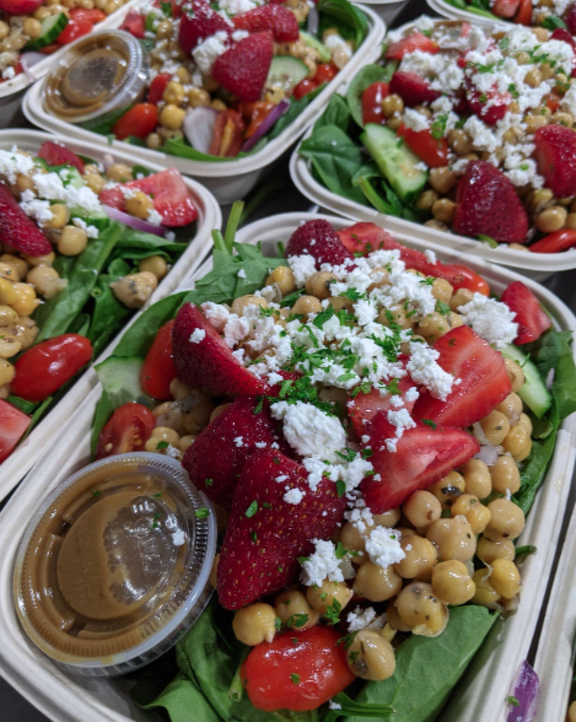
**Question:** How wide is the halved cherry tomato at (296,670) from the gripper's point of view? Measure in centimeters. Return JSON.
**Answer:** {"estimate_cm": 2.2}

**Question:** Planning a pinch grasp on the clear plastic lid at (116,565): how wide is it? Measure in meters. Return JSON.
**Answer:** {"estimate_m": 0.068}

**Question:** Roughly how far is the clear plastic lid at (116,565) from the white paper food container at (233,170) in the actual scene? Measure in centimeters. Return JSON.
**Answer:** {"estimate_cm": 20.0}

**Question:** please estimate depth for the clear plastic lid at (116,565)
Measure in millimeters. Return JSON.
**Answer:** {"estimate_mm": 214}

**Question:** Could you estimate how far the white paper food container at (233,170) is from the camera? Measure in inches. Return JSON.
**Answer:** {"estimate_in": 13.7}

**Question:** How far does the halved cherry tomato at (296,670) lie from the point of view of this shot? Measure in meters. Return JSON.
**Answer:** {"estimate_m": 0.201}

